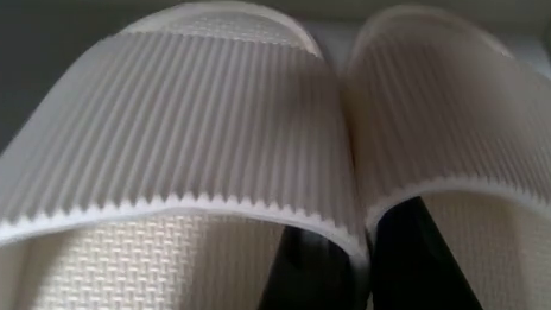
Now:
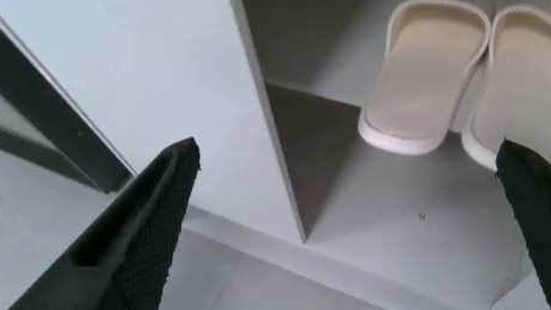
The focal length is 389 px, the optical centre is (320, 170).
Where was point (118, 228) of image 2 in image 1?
on the gripper
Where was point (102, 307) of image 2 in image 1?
on the gripper
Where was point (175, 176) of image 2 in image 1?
on the gripper
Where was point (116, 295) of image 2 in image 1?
on the gripper
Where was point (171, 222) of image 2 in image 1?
on the gripper
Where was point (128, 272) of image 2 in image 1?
on the gripper
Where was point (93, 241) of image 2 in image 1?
on the gripper
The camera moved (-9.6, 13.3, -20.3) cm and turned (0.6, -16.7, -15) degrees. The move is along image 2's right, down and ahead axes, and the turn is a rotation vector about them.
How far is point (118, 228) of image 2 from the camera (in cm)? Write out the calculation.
Match in image 1: it moves with the camera, so can't triangulate
Depth by eye: about 8.1 cm
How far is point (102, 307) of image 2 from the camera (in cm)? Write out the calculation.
Match in image 1: it moves with the camera, so can't triangulate
Depth by eye: about 6.7 cm
